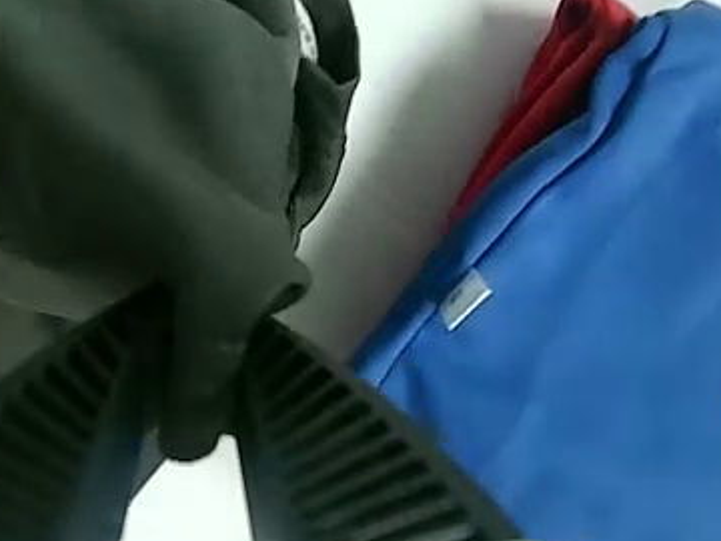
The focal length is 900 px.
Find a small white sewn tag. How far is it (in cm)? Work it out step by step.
Position in the image: (473, 291)
Edges: (443, 319), (484, 278)
Apparent span = √((484 - 443)² + (319 - 278)²) = 58 px
True span ≈ 1.4 cm
Depth = focal length · true span / apparent span = 900 · 1.4 / 58 = 21.7 cm
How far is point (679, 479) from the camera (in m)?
0.24
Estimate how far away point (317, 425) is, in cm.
10.5
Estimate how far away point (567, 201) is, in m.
0.22
